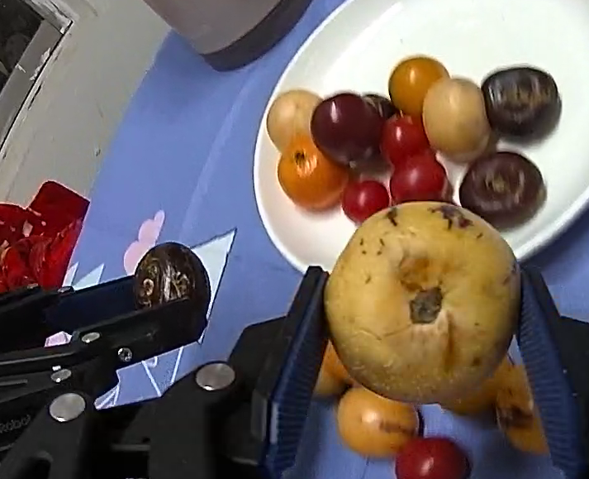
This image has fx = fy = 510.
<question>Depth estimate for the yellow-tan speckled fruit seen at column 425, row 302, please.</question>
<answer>~0.104 m.</answer>
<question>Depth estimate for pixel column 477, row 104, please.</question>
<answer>~0.243 m.</answer>
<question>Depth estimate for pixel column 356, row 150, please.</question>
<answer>~0.277 m.</answer>
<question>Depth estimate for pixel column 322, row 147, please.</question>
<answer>~0.285 m.</answer>
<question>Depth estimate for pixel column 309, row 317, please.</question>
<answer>~0.110 m.</answer>
